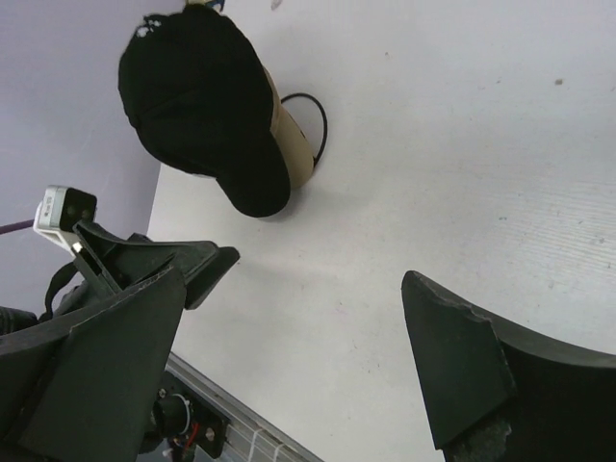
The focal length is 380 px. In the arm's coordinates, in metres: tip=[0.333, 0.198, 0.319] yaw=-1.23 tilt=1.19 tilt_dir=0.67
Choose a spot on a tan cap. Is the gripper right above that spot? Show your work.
Tan cap: pixel (292, 144)
Spot straight below the gripper: (490, 297)
Offset right in the picture ≈ -0.202 m
Offset up in the picture ≈ 0.191 m
Picture right, in the arm's axes = (cos(yaw), sin(yaw)) = (cos(-1.23), sin(-1.23)) = (0.334, -0.942)
Picture up, in the arm's axes = (-sin(yaw), cos(yaw)) = (0.942, 0.334)
Move = offset right × picture right + offset up × picture up = -0.202 × (0.334, -0.942) + 0.191 × (0.942, 0.334) = (0.112, 0.254) m
Goal = tip + move = (0.333, 0.198) + (0.112, 0.254) = (0.445, 0.452) m
Distance to move = √(0.112² + 0.254²) = 0.278 m
Lined up (within 0.02 m)? 0.278 ≥ 0.02, so no
